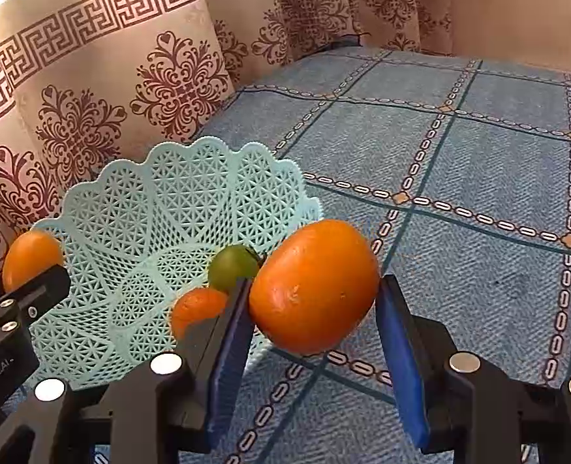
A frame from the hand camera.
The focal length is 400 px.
Estimate the distance between the camera and the surface at (x=53, y=158). Answer in inches.
=> approx. 14.6 inches
Estimate the distance between the camera and the basket at (x=188, y=161). Answer in inches.
=> approx. 11.8 inches
Estimate the distance between the camera and the blue checked bedspread at (x=483, y=159). Answer in inches.
=> approx. 11.3 inches
